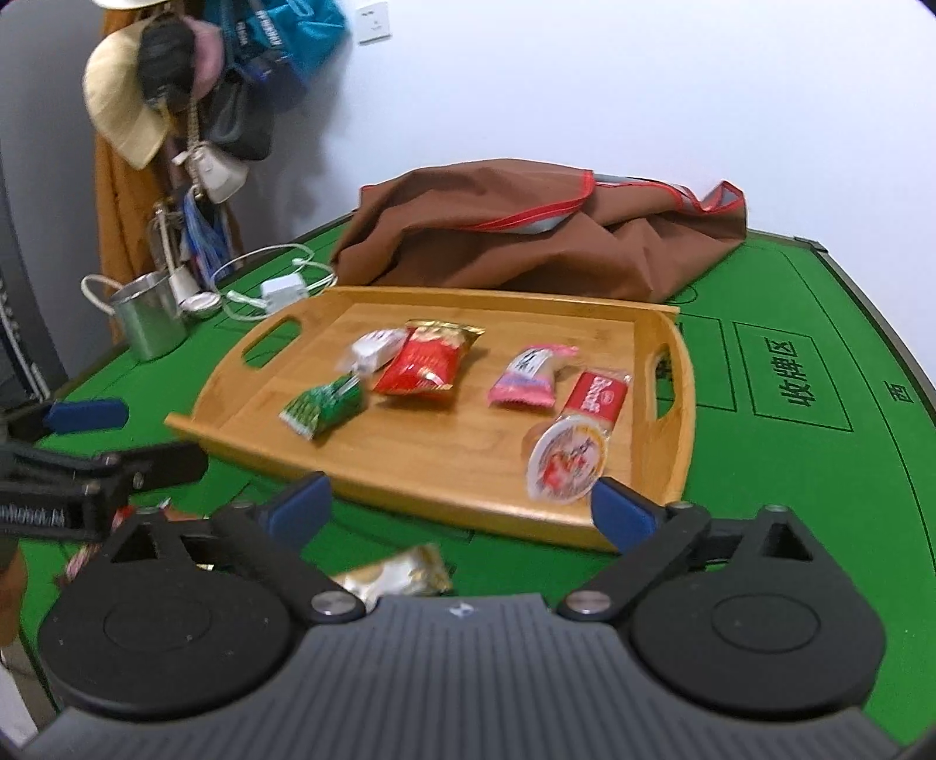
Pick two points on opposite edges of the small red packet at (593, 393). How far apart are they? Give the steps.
Real span ≈ 3.6 cm
Edges: (574, 386), (622, 405)
Span in the image = √((622 − 574)² + (405 − 386)²) = 52 px
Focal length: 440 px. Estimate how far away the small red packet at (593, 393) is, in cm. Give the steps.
Distance = focal length × real span / span in the image = 440 × 3.6 / 52 = 30.5 cm
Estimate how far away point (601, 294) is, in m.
0.40
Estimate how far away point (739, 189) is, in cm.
63.8
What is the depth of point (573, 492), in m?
0.22
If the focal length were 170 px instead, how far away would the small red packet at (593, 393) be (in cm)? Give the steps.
Distance = focal length × real span / span in the image = 170 × 3.6 / 52 = 11.8 cm
